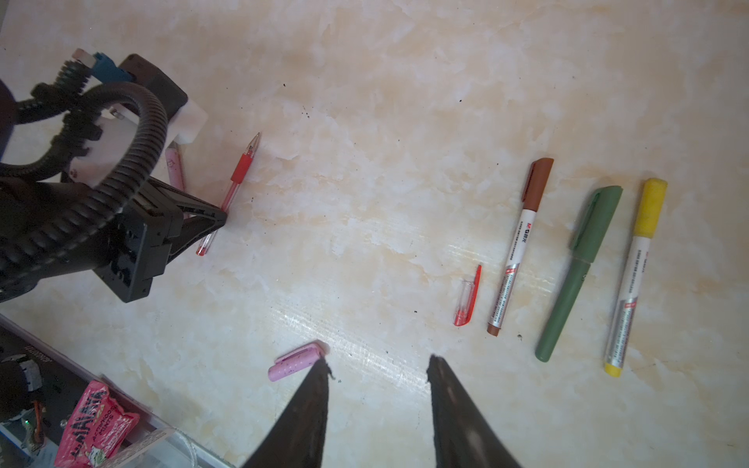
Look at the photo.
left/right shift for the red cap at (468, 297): Right 0.08 meters
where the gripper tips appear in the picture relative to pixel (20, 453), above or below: Above
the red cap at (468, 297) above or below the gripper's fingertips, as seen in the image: Above
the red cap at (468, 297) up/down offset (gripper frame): Down 0.07 meters
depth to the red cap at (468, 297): 0.23 meters
